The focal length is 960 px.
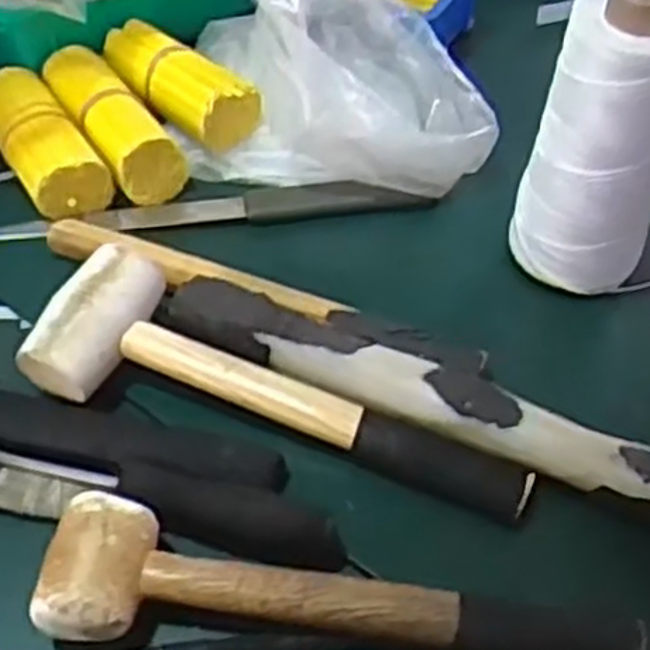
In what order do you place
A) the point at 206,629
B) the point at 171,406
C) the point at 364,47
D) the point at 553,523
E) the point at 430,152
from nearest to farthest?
the point at 206,629 < the point at 553,523 < the point at 171,406 < the point at 430,152 < the point at 364,47

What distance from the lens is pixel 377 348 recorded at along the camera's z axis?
1.619ft

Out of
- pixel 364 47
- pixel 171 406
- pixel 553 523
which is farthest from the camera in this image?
pixel 364 47

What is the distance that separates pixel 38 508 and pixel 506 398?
231 millimetres

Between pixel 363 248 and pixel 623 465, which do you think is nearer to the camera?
pixel 623 465

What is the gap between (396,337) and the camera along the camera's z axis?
0.519 metres

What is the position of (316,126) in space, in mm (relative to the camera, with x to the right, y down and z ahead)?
(-4, -116, 580)

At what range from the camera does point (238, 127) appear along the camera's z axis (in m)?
0.646

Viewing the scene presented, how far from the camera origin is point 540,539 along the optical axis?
0.464m

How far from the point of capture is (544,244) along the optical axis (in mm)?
551

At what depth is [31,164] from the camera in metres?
0.587

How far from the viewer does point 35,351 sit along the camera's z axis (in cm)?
48.6

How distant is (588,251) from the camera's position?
0.549 metres

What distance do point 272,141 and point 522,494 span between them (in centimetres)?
30.2

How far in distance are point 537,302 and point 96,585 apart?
1.018 ft

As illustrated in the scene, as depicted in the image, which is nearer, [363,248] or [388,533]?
[388,533]

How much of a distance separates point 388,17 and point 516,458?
341 mm

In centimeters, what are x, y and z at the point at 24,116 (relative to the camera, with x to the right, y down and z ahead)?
(-18.1, -12.6, 61.3)

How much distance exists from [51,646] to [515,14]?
0.624m

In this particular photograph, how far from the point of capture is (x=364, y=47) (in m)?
0.674

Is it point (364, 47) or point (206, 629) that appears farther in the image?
point (364, 47)

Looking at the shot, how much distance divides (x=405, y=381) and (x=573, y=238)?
14.2 centimetres

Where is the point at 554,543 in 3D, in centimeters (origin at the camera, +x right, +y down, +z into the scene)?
(11.3, 10.8, 46.3)
